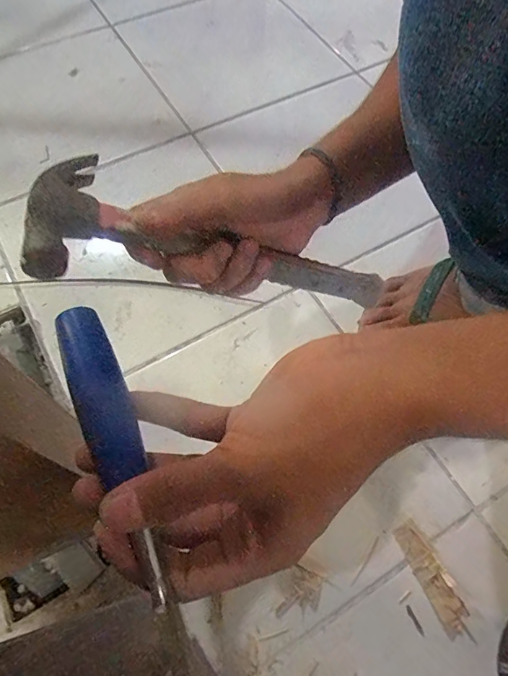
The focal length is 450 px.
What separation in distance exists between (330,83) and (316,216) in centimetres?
47.2

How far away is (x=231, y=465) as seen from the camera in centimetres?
17.0

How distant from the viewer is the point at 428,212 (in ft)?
1.96

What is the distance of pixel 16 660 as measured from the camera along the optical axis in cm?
37.1

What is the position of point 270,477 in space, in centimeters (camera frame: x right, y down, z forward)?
(0.6, 5.2, 16.5)

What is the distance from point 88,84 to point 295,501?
73.5cm

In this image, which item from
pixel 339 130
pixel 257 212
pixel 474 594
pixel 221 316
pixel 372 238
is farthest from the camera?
pixel 372 238

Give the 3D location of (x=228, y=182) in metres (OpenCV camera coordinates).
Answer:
(-0.017, -0.104, 0.300)

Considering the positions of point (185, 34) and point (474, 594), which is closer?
point (474, 594)

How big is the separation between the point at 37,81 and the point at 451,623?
84.1 centimetres

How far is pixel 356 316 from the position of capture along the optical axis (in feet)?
1.71

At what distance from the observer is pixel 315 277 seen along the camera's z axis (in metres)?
0.35

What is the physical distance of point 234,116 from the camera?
65.8 cm

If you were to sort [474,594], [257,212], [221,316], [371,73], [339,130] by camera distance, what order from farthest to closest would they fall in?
[371,73] → [221,316] → [474,594] → [339,130] → [257,212]

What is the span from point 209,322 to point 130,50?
18.65 inches

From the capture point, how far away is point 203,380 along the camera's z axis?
0.49 meters

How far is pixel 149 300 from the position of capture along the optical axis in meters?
0.53

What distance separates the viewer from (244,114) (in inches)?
25.94

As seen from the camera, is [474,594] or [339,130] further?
[474,594]

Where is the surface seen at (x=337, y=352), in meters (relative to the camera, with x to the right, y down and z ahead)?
(0.035, 0.006, 0.186)

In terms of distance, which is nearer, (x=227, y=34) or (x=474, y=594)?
(x=474, y=594)

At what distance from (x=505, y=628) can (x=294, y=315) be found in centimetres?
35.6

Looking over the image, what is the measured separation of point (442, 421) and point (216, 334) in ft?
1.18
